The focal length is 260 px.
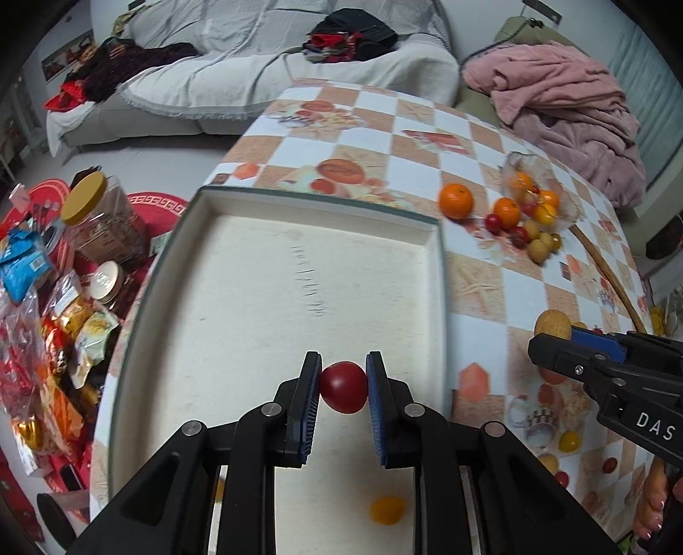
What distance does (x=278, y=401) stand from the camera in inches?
3.44

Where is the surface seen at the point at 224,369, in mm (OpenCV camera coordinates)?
(-82, 53, 163)

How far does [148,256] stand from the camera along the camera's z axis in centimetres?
40.2

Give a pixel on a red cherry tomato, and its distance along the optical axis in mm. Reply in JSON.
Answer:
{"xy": [344, 387], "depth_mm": 110}

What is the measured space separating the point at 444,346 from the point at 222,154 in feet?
4.306

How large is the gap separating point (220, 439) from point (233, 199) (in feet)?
0.649

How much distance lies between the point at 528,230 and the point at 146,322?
1.221 feet

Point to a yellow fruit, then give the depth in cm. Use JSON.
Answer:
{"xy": [387, 509], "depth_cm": 13.2}

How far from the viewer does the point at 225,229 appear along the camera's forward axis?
8.41 inches

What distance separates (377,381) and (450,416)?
11.4cm

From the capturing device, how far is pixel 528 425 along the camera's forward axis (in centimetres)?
16.6

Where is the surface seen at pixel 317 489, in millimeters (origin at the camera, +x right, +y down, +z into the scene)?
(-17, 129, 135)

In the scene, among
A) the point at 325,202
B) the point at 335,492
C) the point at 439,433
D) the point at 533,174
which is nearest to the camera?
the point at 439,433

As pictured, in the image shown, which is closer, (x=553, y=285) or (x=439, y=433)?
(x=439, y=433)

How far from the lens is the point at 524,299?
22.0cm

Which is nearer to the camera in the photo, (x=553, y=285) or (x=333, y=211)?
(x=333, y=211)

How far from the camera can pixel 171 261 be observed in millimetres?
168

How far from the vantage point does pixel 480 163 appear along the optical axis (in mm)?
315

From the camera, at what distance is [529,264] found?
24.2 cm

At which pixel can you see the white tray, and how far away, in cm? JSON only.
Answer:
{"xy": [256, 299], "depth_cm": 18.8}
